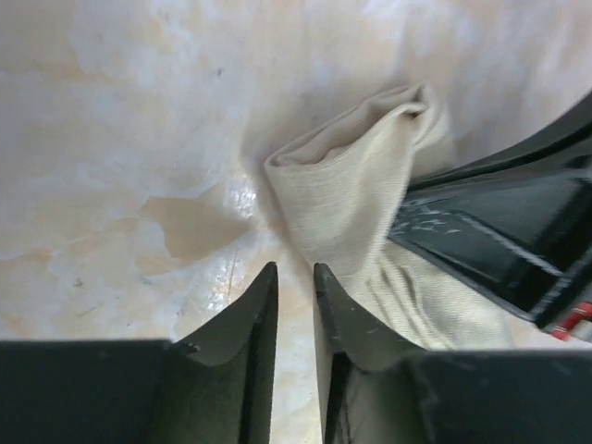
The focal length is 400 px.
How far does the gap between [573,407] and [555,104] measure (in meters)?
0.282

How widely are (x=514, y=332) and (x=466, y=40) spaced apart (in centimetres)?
21.0

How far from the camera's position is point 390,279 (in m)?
0.199

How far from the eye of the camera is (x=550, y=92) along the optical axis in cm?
24.8

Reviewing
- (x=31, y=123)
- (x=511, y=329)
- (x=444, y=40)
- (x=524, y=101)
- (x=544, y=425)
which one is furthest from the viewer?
(x=511, y=329)

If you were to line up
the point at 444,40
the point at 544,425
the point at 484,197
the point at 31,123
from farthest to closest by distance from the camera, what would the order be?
the point at 444,40, the point at 484,197, the point at 31,123, the point at 544,425

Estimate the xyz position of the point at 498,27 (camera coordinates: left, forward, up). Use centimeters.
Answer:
(-10.8, 21.1, 10.4)

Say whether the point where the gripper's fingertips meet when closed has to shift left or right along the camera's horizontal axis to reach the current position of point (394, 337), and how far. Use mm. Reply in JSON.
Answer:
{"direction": "right", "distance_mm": 20}

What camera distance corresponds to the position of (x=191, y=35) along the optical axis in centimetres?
13.7

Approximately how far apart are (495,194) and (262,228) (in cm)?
9.5

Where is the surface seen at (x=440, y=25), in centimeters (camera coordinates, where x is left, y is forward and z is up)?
(-7.0, 19.1, 9.5)

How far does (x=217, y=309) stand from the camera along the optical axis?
0.167 meters

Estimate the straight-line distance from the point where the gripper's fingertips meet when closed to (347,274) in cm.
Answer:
2.8

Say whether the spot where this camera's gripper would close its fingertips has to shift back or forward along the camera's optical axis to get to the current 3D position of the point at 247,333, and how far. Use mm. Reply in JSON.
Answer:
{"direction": "back", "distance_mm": 66}

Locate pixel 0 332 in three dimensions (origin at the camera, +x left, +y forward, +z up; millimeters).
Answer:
(97, 129, -36)

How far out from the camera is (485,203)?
0.160 metres

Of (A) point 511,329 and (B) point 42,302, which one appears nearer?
(B) point 42,302

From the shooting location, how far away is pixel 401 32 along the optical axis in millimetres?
181

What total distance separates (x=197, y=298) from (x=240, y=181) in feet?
0.165

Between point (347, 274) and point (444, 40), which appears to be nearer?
point (347, 274)

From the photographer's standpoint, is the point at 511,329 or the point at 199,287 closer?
the point at 199,287

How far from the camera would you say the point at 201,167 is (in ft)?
0.492

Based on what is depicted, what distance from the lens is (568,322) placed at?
0.509 feet

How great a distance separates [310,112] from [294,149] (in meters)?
0.019

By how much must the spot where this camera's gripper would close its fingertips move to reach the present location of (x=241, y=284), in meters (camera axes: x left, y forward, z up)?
(0.023, 0.021, -0.007)

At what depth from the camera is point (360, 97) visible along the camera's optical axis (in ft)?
0.584
